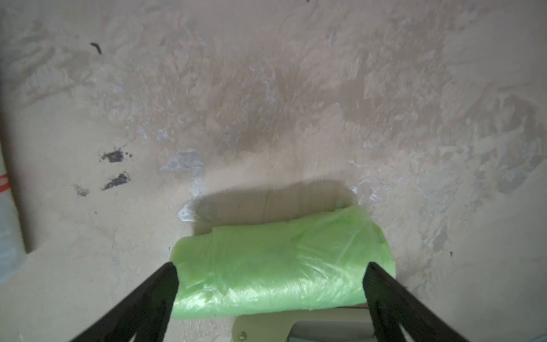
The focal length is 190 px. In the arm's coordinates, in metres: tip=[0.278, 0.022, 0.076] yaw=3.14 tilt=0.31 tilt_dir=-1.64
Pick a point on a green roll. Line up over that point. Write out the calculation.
Green roll: at (293, 265)
Spot straight below the gripper: (270, 238)
Offset right in the image ≈ 0.015 m
Offset up in the image ≈ -0.011 m
Image right, in the arm's axes = (cos(yaw), sin(yaw)) = (cos(3.14), sin(3.14)) = (-1.000, 0.002)
Image up, in the arm's axes = (-sin(yaw), cos(yaw)) = (-0.002, -1.000)
Move = offset right · image right + offset up · image up = 0.015 · (-1.000, 0.002) + (-0.011) · (-0.002, -1.000) = (-0.015, 0.011) m
New position = tip + move = (0.278, 0.022) + (-0.015, 0.011) = (0.263, 0.033) m
Distance to move = √((-0.015)² + 0.011²) = 0.019 m
Lined up before the move (within 0.02 m)? 0.019 < 0.02, so yes
